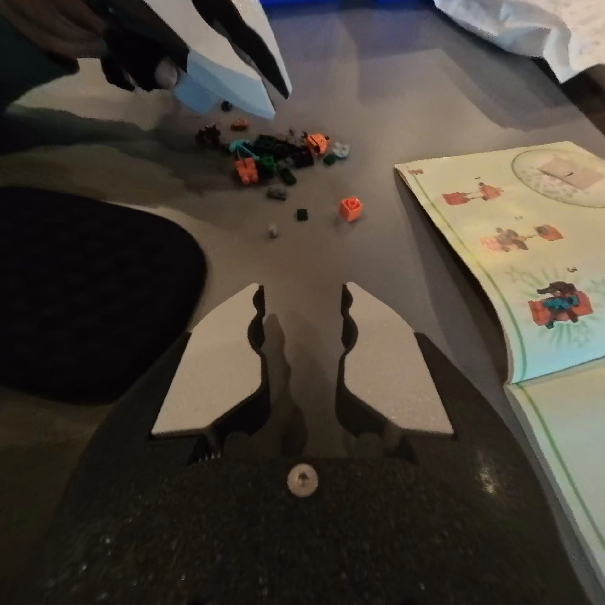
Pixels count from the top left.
The spot at pixel (442, 291) sits 7.0 inches from the camera.
The straight-line distance between the spot at pixel (380, 108) and the spot at pixel (25, 64) is 11.1 inches.
The distance from the camera to the spot at pixel (330, 304) is 6.8 inches.
The camera depth at the spot at pixel (25, 64) is 7.1 inches.
